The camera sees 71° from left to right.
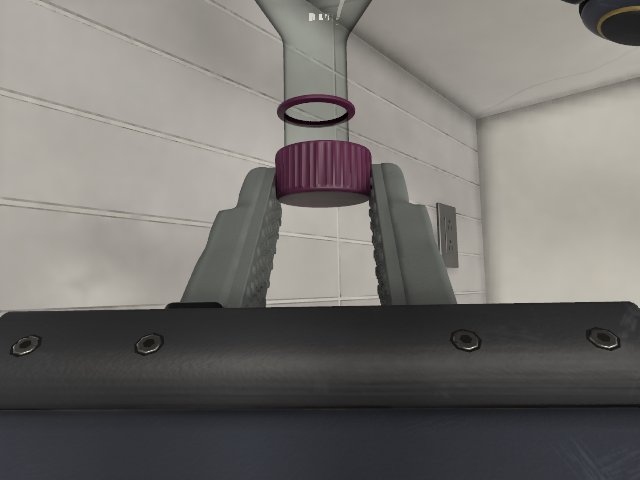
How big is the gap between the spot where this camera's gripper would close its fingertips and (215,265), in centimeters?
6.4

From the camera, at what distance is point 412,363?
0.067 m

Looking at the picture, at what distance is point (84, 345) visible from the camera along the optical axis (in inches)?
2.91

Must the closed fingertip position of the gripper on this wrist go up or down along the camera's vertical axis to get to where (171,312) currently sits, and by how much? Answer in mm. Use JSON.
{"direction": "down", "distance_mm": 31}

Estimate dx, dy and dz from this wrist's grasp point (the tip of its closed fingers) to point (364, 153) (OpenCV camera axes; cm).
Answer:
(1.3, -1.0, -1.6)

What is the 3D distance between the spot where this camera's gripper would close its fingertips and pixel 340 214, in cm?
44.4

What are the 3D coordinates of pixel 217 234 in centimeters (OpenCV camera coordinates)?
(-2.8, -0.1, 12.3)

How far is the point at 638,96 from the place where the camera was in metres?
0.830

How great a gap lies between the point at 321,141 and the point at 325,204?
2.9 centimetres

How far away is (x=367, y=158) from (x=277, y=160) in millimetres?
30

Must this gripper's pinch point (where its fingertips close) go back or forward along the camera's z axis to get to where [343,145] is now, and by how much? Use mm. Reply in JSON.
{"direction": "back", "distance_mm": 21}

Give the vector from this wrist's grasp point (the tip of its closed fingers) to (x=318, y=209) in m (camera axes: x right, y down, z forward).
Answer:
(-0.004, -0.021, 0.408)

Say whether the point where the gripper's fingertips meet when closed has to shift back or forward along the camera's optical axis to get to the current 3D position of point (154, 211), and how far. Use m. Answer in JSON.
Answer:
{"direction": "forward", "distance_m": 0.235}

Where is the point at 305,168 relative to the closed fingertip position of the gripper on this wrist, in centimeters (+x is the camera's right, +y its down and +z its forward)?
(-0.6, -0.4, -2.2)

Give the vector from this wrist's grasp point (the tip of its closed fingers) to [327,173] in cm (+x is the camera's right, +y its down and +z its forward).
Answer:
(0.1, -0.3, -2.3)

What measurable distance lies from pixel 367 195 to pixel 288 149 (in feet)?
0.097

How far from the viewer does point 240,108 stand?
48.5 centimetres

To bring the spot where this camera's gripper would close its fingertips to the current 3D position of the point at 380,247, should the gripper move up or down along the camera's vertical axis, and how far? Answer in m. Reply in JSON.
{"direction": "down", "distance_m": 0.020}

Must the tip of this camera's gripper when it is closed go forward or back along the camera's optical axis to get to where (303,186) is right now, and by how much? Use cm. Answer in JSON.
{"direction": "back", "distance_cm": 2.2}

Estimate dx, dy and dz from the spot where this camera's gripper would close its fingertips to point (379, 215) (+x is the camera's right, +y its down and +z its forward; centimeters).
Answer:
(1.5, 1.1, -3.5)
